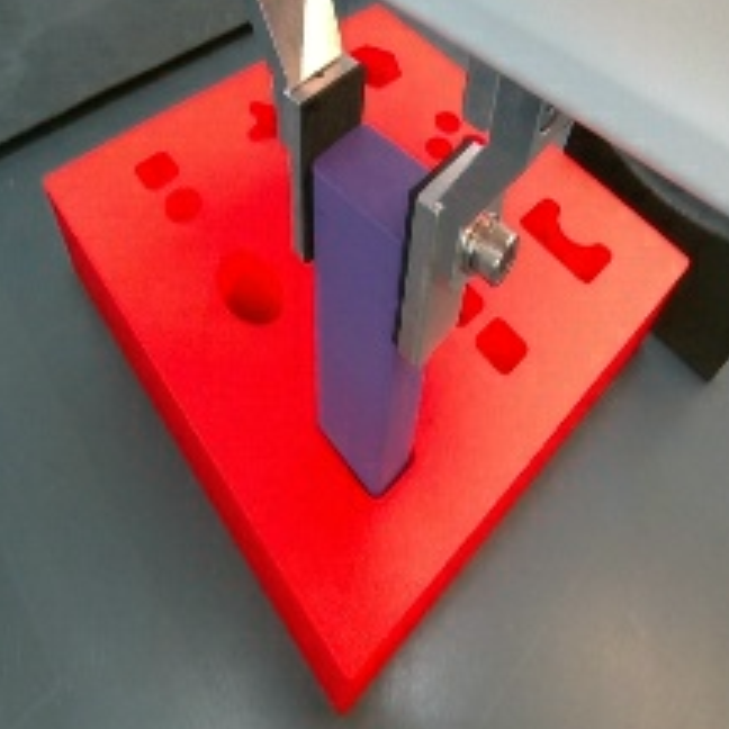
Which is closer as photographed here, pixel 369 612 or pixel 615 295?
pixel 369 612

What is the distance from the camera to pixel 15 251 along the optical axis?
29.3 cm

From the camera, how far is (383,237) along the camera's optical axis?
0.421 ft

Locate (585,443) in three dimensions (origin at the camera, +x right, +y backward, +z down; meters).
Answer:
(0.111, -0.271, 0.030)

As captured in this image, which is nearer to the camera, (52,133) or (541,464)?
(541,464)

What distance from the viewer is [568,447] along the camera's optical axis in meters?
0.269

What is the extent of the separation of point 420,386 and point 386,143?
0.059 m

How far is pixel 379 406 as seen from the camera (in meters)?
0.164

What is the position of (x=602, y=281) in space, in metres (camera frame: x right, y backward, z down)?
(0.112, -0.255, -0.029)

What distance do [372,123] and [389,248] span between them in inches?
7.29

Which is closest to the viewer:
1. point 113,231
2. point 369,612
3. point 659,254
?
point 369,612

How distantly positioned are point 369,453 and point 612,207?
0.182 metres

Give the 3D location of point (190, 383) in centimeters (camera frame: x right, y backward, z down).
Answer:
(-6.9, -20.6, 0.6)

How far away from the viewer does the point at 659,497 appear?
26.1 cm

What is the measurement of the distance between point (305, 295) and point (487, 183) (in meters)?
0.128

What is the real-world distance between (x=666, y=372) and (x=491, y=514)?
0.156 m

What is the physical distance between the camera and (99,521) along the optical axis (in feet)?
0.743

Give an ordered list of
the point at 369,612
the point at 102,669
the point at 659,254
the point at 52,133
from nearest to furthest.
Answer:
1. the point at 369,612
2. the point at 102,669
3. the point at 659,254
4. the point at 52,133

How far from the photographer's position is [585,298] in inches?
9.78

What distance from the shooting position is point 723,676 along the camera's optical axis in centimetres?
22.4

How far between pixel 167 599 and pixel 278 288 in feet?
0.365

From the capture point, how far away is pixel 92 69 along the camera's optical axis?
350 millimetres
